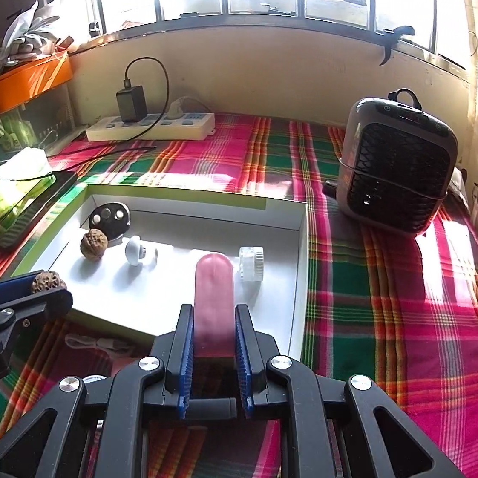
**Question:** I need to know which is nearer the camera, the pink rounded stick at 214,277 or the power strip.
**Answer:** Going with the pink rounded stick.

**Question:** How much does the pink rounded stick at 214,277 measure along its longest side?
**Answer:** It measures roughly 47 mm.

**Question:** Tell me how wide the pink rounded stick at 214,277 is.
**Answer:** Around 17 mm, I'd say.

**Question:** What's the range from the camera to the small heater at 398,157?
**Answer:** Roughly 180 mm.

